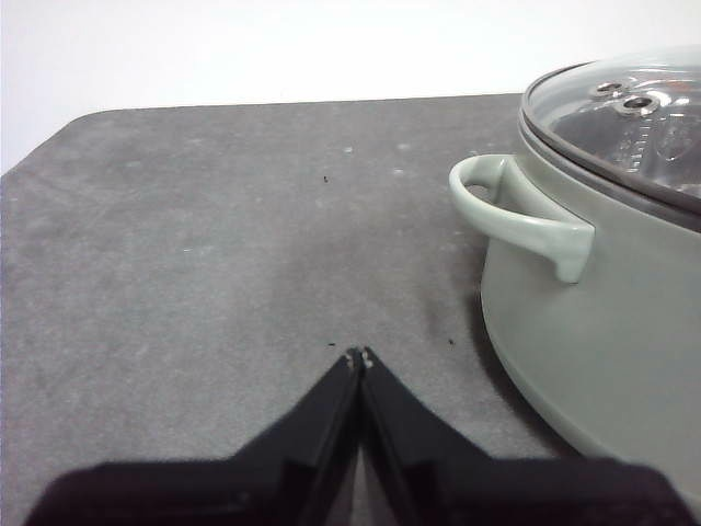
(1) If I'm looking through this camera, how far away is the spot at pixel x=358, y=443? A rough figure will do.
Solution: Somewhere near 5 inches.
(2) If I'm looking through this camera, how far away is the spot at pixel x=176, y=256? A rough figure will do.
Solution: Somewhere near 15 inches.
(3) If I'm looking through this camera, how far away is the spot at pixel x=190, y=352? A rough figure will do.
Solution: Somewhere near 12 inches.
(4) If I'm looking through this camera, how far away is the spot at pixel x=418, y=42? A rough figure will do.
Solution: Somewhere near 28 inches.
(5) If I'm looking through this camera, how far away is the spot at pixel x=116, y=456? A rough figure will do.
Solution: Somewhere near 10 inches.
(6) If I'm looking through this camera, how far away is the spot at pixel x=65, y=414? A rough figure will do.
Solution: Somewhere near 10 inches.
